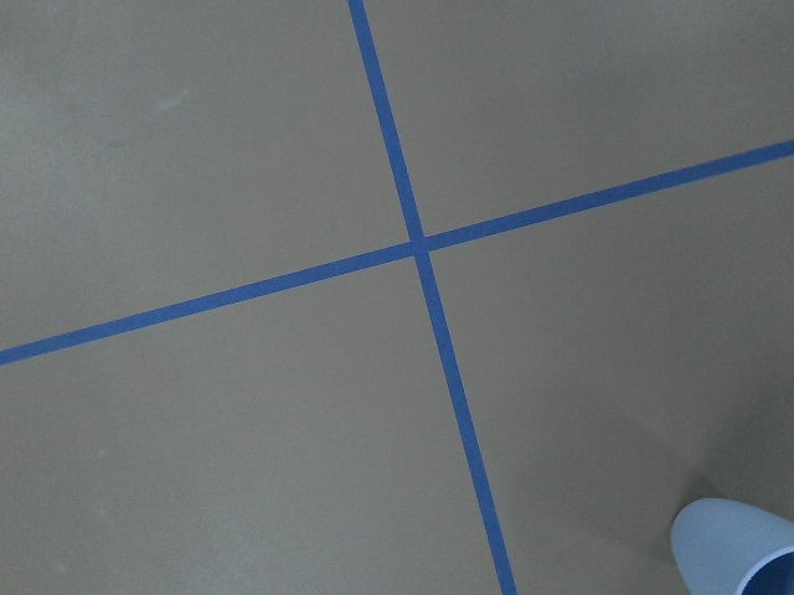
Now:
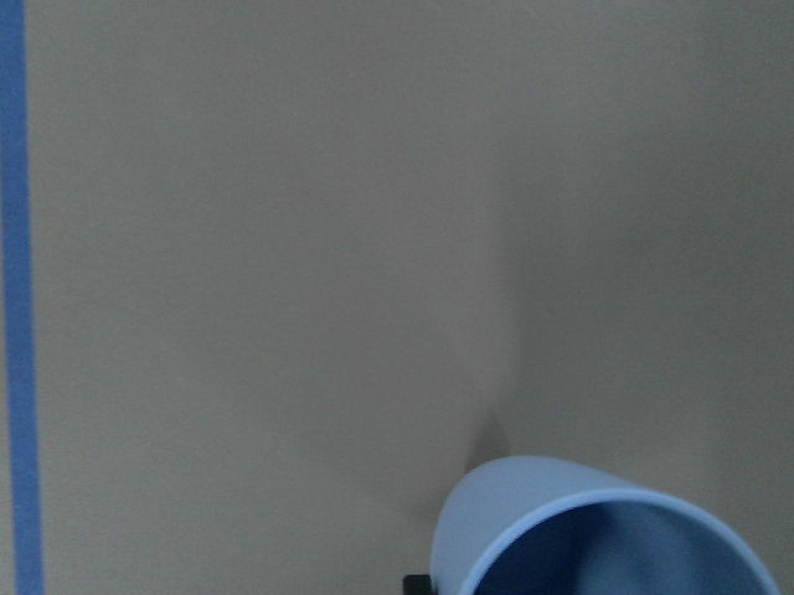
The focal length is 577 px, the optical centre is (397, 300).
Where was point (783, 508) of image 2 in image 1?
out of view
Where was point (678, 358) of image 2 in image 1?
out of view
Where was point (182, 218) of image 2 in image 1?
[550, 393]
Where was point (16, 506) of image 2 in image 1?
[495, 573]
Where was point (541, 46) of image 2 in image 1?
[740, 238]
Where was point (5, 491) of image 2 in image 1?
[487, 565]
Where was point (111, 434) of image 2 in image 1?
[537, 523]
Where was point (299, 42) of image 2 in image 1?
[593, 278]
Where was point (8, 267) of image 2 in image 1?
[464, 441]
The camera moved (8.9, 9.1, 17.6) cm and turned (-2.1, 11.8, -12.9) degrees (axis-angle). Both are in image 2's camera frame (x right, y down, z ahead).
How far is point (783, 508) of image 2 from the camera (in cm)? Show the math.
In image 1: out of view, so can't triangulate
Depth by eye ≈ 26.3 cm
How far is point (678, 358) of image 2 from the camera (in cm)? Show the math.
In image 1: out of view, so can't triangulate
Depth by eye ≈ 25.2 cm
